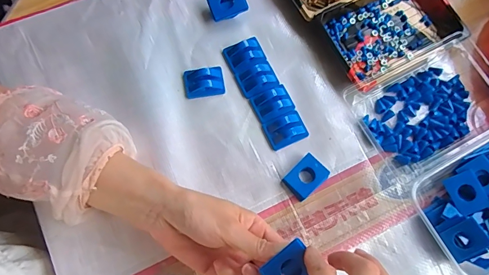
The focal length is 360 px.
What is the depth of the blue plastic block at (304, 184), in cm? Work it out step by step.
Edge pixels: (292, 192), (321, 163)
Real size ≈ 4.5 cm
Size in the image = √((321 − 292)² + (192 − 163)²) = 41 px
Depth = focal length × real size / size in the image = 360 × 4.5 / 41 = 39.5 cm
